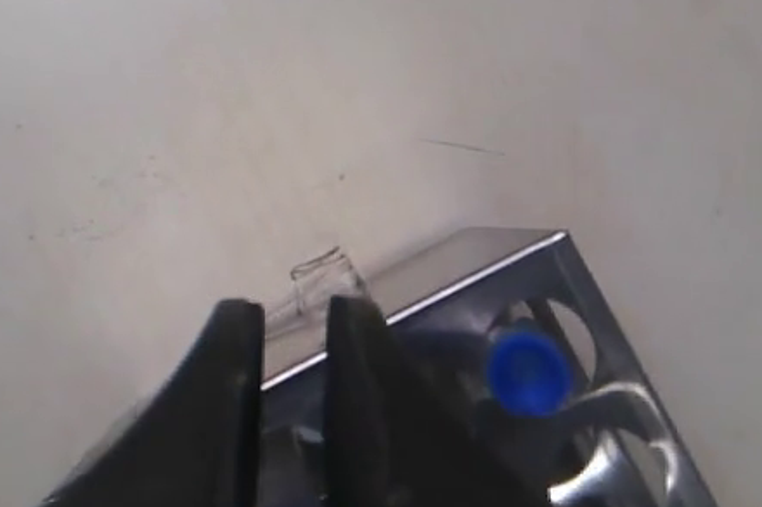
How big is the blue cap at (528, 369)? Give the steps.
True size ≈ 1.2 cm
Edges: (528, 331), (528, 416)
Apparent size = 416 − 331 = 85 px
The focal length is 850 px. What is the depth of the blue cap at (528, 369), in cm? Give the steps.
Depth = focal length × true size ÷ apparent size = 850 × 1.2 ÷ 85 = 12.0 cm
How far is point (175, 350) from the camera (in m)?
0.246
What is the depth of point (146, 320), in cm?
24.7
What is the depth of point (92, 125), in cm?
25.5
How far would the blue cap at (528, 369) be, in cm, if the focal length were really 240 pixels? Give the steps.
Depth = focal length × true size ÷ apparent size = 240 × 1.2 ÷ 85 = 3.4 cm
